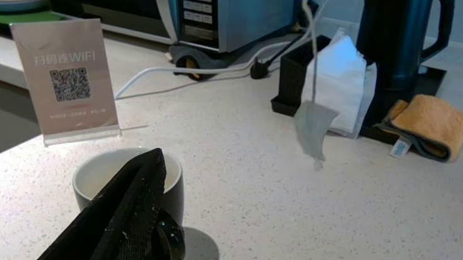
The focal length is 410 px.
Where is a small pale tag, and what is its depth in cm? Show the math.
Position in the image: (61, 47)
Opposite edges: (55, 22), (76, 140)
Size in the image = √((76 - 55)² + (140 - 22)²) = 120 px
True size ≈ 15.6 cm
Distance = focal length · true size / size in the image = 410 · 15.6 / 120 = 53.3 cm
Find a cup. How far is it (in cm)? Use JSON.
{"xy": [101, 167], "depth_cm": 37.6}
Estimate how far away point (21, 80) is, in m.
0.778
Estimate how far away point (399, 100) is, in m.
0.691
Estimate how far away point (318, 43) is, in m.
0.720
